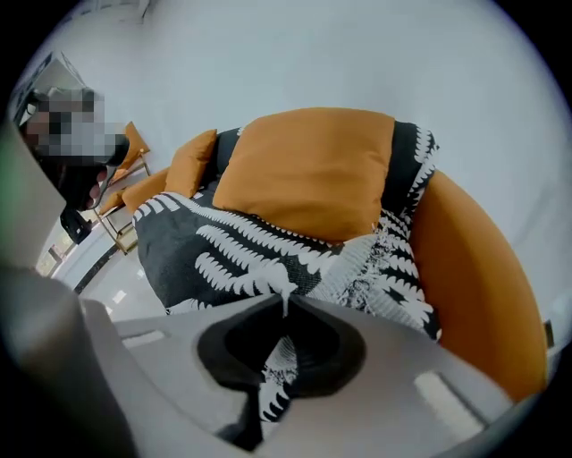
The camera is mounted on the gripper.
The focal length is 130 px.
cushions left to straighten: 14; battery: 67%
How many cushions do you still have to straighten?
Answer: 14 cushions.
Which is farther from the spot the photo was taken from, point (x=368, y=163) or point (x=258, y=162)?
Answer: point (x=258, y=162)
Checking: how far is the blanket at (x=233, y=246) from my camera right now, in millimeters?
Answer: 304 mm
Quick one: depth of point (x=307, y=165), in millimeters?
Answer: 285 mm
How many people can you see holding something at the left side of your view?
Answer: I can see one person there, with their face blurred out.
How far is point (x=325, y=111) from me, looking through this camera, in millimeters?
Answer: 294 mm
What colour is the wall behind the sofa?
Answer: The wall is a pale greyish white.
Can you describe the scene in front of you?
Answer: I'm looking at an orange sofa with cushions on it and a black and white patterned blanket draped over it, against a plain pale wall. On the left there is a person with a pixelated face, and more orange furniture stands farther back on a light, shiny floor. Parts of my gripper fill the bottom of the view.
